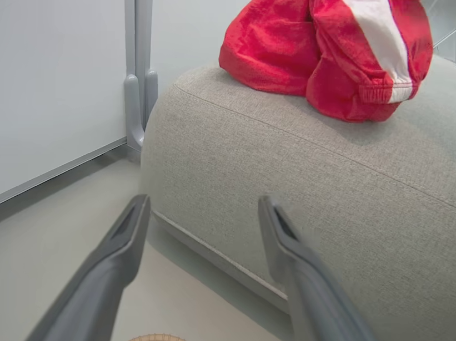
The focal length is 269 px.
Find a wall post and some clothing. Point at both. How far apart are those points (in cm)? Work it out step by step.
Wall post: pixel (137, 81), depth ≈ 64.2 cm
Clothing: pixel (323, 47), depth ≈ 27.6 cm
Difference in the image plane ≈ 29.7 cm
Depth difference = 64.2 - 27.6 = 36.6 cm
Total distance = √(difference in the image plane² + depth difference²) = √(29.7² + 36.6²) = 47.1 cm
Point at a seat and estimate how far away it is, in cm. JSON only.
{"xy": [339, 181], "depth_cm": 28.4}
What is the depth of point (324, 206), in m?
0.292
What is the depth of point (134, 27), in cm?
58.7
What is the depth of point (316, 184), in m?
0.292
